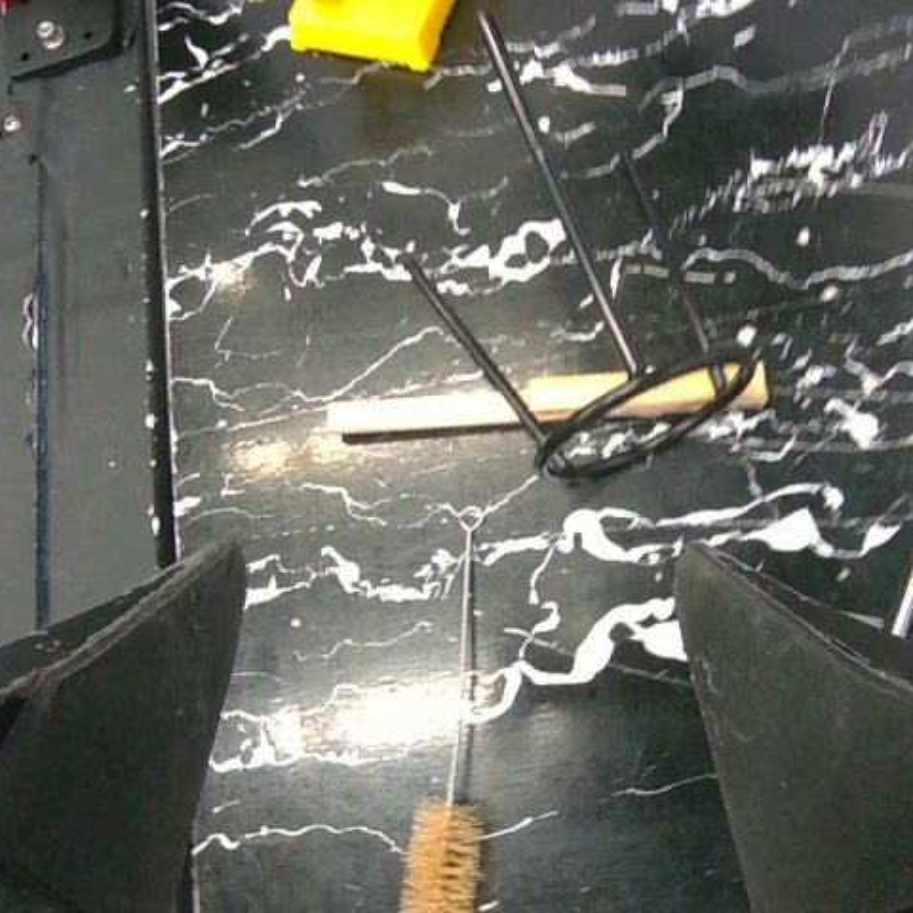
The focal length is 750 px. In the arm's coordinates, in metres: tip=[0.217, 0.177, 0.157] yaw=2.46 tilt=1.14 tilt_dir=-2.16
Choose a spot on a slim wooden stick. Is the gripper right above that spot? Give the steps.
Slim wooden stick: pixel (554, 398)
Going straight down, the gripper lands at: (534, 611)
Offset right in the image ≈ 0.012 m
Offset up in the image ≈ 0.081 m
Image right, in the arm's axes = (cos(yaw), sin(yaw)) = (cos(2.46), sin(2.46)) = (-0.777, 0.630)
Image up, in the arm's axes = (-sin(yaw), cos(yaw)) = (-0.630, -0.777)
Move = offset right · image right + offset up · image up = 0.012 · (-0.777, 0.630) + 0.081 · (-0.630, -0.777) = (-0.060, -0.055) m
Target = tip + move = (0.217, 0.177) + (-0.060, -0.055) = (0.157, 0.122) m
Distance to move = √((-0.060)² + (-0.055)²) = 0.081 m
Lined up (within 0.02 m)? 0.081 ≥ 0.02, so no
